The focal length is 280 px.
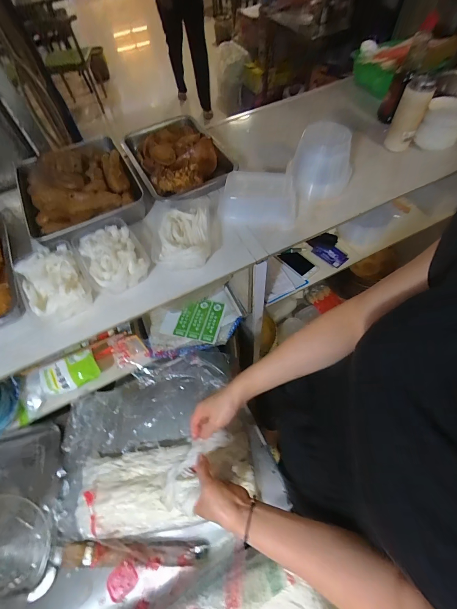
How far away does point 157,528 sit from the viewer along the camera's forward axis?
54.1 cm

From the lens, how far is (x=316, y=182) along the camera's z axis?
0.60 metres

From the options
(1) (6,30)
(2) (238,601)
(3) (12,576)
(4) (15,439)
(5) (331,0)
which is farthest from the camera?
(5) (331,0)

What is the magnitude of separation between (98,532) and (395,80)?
3.868ft

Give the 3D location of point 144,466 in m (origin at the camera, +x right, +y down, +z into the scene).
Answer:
(-0.175, 0.335, 0.580)

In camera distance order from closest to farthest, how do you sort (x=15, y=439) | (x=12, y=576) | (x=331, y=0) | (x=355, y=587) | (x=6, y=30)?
(x=355, y=587)
(x=12, y=576)
(x=15, y=439)
(x=6, y=30)
(x=331, y=0)

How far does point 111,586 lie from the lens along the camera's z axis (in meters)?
0.47

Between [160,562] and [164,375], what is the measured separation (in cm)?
34.9

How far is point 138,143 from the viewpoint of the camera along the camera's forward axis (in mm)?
729

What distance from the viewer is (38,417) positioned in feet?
2.15

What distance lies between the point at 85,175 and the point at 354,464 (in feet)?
2.49

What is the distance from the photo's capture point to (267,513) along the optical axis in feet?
1.26

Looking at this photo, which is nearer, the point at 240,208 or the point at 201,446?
the point at 201,446

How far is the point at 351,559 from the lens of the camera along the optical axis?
1.088 ft

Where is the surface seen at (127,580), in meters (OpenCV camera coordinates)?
(-0.170, 0.465, 0.471)

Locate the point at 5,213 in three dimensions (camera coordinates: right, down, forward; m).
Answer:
(-0.591, -0.243, 0.743)

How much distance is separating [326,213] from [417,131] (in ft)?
0.97

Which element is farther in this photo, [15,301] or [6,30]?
[6,30]

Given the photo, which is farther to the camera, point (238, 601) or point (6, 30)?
point (6, 30)

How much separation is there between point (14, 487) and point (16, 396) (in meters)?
0.19

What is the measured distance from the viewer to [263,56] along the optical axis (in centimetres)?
203.0

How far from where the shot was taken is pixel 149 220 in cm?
63.0

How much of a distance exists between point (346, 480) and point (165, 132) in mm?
823
